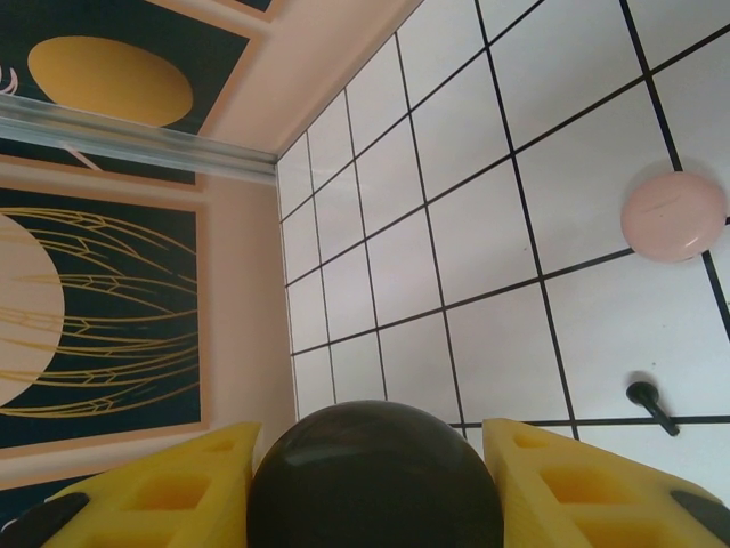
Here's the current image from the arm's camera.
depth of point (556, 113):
12.5 inches.
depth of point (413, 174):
17.4 inches.
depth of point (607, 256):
11.2 inches.
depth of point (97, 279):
23.1 inches.
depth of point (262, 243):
28.9 inches.
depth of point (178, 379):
24.0 inches.
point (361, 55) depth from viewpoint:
20.9 inches.
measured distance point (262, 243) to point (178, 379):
9.7 inches.
